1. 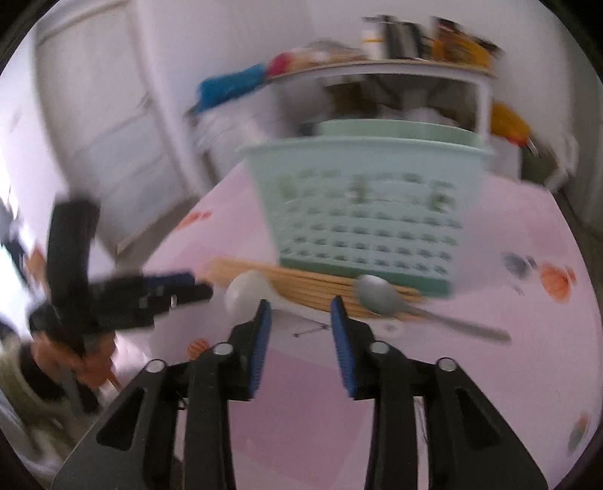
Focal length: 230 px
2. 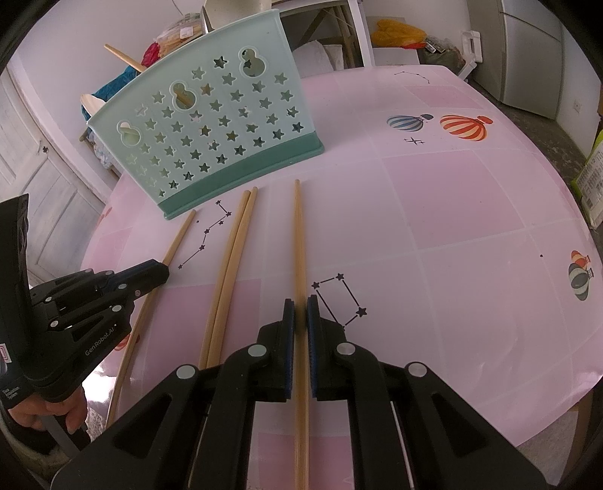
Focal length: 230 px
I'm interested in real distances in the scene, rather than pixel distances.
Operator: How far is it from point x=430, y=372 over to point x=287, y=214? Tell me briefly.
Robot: About 14.6 cm apart.
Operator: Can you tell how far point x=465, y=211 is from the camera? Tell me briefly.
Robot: 13.4 cm, roughly.
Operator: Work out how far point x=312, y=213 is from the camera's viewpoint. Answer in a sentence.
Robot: It's 17.2 cm away.
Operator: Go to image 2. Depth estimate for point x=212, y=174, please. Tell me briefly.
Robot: 20.4 cm from the camera.
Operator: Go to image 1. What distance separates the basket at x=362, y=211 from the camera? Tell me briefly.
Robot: Roughly 17.3 cm.
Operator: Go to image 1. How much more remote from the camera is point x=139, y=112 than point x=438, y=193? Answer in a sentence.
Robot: It's 104.0 cm farther away.
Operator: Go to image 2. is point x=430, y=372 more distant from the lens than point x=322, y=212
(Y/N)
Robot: N
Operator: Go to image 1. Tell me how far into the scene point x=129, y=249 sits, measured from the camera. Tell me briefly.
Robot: Estimated at 137.9 cm.
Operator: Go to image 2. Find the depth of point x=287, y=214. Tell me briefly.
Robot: Roughly 17.9 cm from the viewpoint.
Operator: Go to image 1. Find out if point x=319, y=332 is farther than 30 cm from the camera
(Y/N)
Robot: N
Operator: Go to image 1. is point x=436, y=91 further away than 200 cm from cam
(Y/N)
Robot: N
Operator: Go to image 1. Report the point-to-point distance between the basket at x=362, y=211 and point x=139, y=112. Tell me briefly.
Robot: Straight line: 185.2 cm.
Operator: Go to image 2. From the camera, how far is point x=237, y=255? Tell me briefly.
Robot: Roughly 16.8 cm.
